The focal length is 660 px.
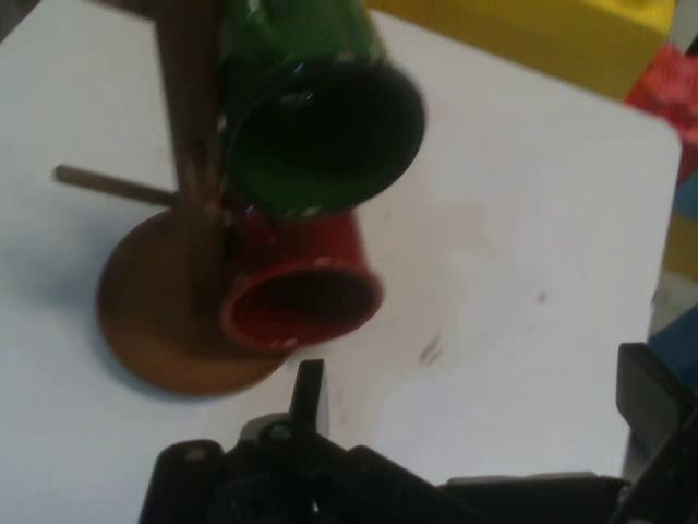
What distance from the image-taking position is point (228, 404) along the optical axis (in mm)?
447

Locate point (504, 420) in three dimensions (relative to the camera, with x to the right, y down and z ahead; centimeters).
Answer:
(10.9, 11.3, 46.8)

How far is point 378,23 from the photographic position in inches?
24.98

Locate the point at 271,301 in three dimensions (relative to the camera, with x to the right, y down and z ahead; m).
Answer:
(-0.052, 0.027, 0.438)

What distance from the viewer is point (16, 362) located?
440mm

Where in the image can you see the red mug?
(300, 297)

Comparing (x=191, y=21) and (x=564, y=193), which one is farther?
(x=564, y=193)

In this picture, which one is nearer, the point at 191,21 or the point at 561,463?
the point at 191,21

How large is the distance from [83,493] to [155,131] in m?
0.28

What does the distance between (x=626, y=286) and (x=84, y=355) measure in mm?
413

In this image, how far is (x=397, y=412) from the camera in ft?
1.51

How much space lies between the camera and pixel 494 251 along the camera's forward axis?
53.4 centimetres

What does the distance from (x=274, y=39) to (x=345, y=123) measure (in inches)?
3.11

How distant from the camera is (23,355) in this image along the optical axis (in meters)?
0.44

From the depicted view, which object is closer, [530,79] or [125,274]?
[125,274]

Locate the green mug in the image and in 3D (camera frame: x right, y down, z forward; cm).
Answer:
(322,126), at (-1.4, -6.6, 32.4)

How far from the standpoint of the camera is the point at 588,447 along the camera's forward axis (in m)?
0.47

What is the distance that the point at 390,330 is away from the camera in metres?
0.49

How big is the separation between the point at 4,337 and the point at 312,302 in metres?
0.21
